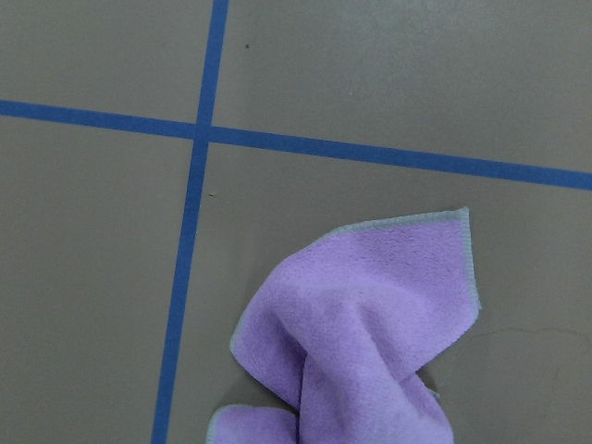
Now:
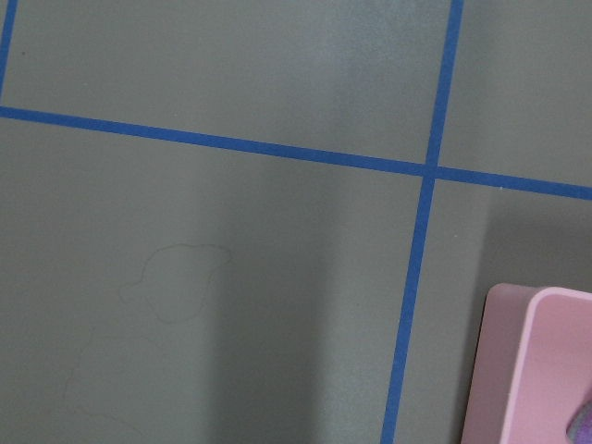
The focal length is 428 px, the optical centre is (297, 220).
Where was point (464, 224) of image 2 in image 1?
out of view
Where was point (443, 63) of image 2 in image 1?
out of view
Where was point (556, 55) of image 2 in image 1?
out of view
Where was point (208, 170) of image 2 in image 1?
[549, 220]
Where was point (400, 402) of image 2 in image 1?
out of view
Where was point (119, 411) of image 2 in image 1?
out of view
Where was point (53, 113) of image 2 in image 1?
[299, 136]
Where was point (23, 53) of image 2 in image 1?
[246, 45]
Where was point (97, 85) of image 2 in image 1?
[369, 94]
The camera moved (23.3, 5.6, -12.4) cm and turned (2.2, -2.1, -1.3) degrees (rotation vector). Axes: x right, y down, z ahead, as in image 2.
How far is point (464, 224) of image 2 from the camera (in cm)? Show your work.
Same point in image 1: out of view, so can't triangulate
Depth by eye: about 34.2 cm
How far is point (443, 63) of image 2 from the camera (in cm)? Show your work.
Same point in image 1: out of view, so can't triangulate
Depth by eye: about 34.7 cm
